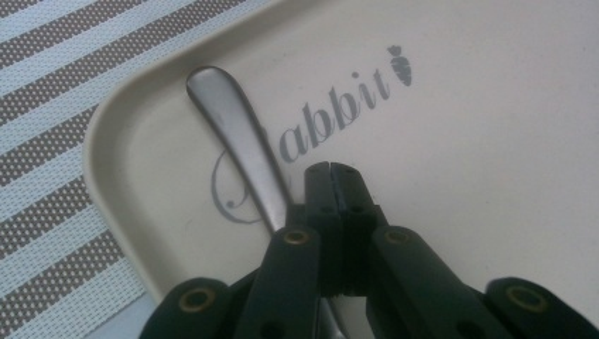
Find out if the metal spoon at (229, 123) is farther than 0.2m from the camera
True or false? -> false
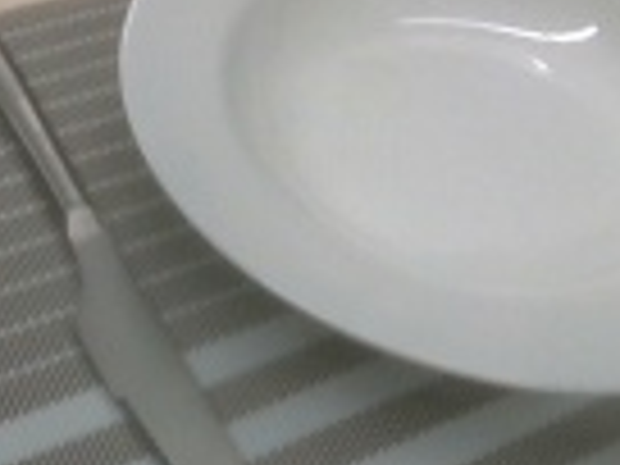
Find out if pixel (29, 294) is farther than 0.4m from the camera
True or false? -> false
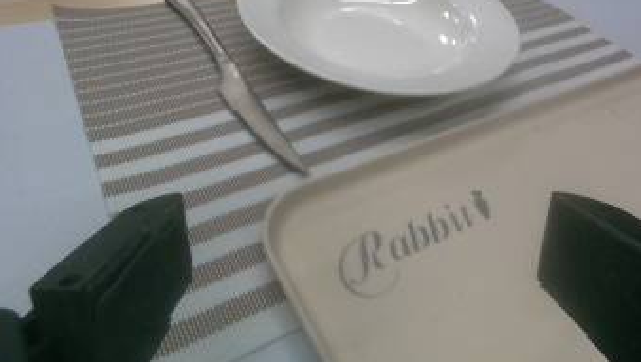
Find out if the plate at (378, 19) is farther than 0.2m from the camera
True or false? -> true
